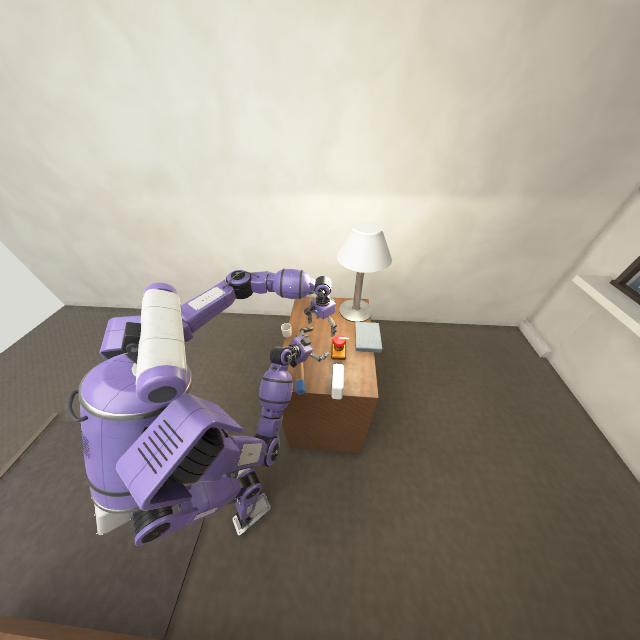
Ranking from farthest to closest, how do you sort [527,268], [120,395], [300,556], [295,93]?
[527,268] > [295,93] > [300,556] > [120,395]

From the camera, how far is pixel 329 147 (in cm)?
153.3

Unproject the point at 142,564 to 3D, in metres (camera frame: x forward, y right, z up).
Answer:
(1.234, -0.933, -1.285)

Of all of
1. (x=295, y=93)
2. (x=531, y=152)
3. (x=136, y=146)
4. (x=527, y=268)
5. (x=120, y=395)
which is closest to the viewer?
(x=120, y=395)

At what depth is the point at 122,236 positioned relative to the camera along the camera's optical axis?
2112 mm

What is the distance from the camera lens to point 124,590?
1170 mm

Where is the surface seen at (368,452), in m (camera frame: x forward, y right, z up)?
(1.618, 0.334, -0.913)

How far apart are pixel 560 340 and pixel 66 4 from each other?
392.5 cm

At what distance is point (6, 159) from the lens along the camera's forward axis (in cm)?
174.8

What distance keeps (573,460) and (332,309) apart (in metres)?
1.977

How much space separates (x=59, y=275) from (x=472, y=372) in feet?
13.906

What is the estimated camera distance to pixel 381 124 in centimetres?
143.2

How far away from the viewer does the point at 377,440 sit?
5.488ft

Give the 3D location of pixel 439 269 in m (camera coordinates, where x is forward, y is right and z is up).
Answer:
(2.075, 1.056, 0.446)

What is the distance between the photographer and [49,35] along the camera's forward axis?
129.1 cm

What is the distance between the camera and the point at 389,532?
1.323 m

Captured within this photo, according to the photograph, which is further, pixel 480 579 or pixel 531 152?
pixel 531 152

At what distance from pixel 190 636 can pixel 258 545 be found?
1.298ft

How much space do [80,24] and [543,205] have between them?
298.8 cm

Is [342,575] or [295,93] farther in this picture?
[295,93]

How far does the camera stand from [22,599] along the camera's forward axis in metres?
1.154

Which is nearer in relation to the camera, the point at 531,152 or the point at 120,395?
the point at 120,395

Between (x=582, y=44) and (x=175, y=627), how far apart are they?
3.423 meters
